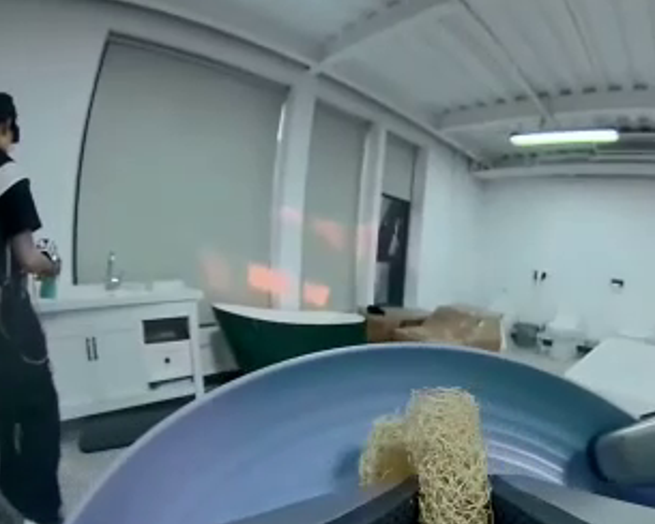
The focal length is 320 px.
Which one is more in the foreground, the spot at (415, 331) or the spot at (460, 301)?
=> the spot at (415, 331)
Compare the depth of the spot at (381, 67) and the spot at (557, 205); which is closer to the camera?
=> the spot at (381, 67)
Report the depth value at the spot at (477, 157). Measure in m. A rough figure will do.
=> about 4.4 meters
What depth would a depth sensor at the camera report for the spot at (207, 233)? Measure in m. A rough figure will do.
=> about 2.7 meters
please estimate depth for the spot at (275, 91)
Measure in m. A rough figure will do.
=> about 3.0 meters
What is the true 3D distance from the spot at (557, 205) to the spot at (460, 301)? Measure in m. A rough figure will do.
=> about 2.0 meters
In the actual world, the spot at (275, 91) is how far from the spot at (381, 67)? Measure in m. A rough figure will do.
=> about 1.0 meters
